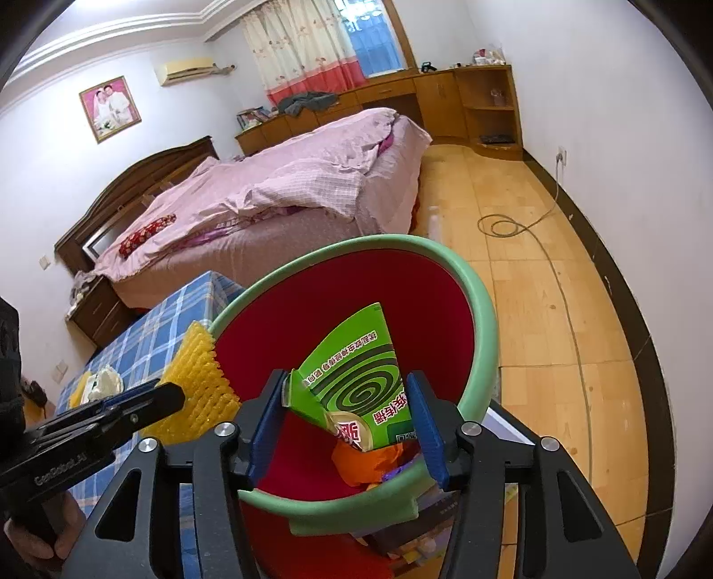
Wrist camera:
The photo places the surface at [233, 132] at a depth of 9 feet.
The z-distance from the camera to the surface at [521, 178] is 5 feet.
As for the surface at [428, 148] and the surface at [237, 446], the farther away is the surface at [428, 148].
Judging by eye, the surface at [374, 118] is 4 feet from the camera.
